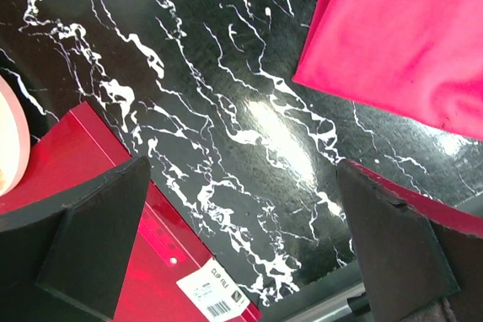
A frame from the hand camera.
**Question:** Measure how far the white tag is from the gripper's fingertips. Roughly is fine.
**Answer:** 0.28 m

